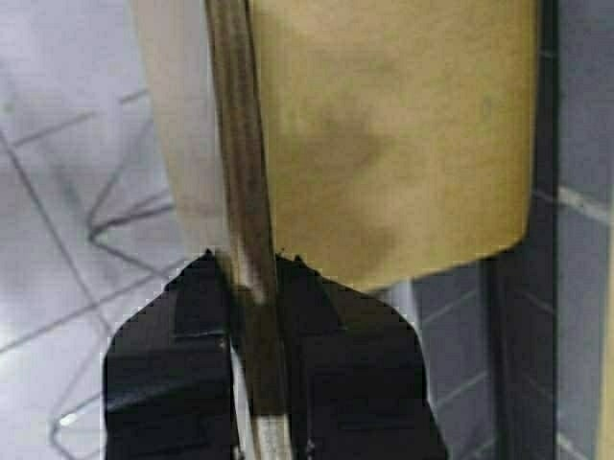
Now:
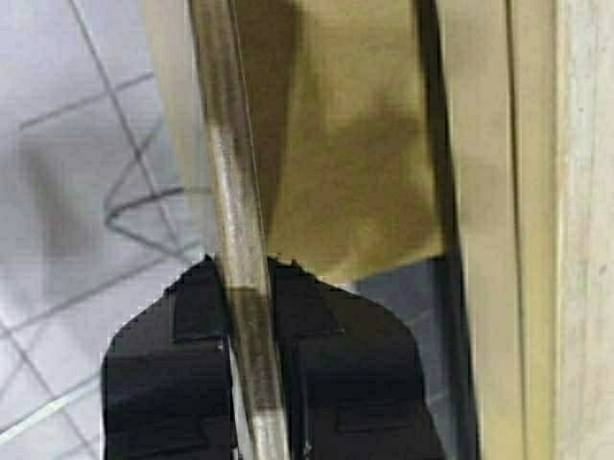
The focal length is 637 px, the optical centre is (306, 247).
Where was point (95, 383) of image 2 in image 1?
hidden
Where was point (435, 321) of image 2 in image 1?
[476, 293]
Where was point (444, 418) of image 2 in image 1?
[482, 391]
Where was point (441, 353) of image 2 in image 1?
[481, 325]
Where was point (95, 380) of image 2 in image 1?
hidden
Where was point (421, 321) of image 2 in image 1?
[463, 293]
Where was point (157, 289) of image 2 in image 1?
hidden
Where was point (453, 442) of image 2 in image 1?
[489, 415]
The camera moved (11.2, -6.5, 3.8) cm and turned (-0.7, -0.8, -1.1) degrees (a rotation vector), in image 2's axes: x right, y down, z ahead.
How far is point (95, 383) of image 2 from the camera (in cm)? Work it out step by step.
Match in image 1: hidden, so can't triangulate
Estimated depth ≈ 102.5 cm
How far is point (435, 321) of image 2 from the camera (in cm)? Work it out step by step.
Match in image 1: (476, 293)
Lens distortion: small
Without the rotation = (476, 293) rotated by (0.7, 0.8, 1.1) degrees = (485, 289)
Shift in x = 485 − 435 = 50 px
Pixels from centre = 485 − 306 = 179 px
Depth = (focal length × move right − pixels from centre × move ahead) / shift = (637 × 11.2 − 179 × 3.8) / 50 = (7134.4 − 680.2) / 50 = 6454.2 / 50 = 129.1 cm
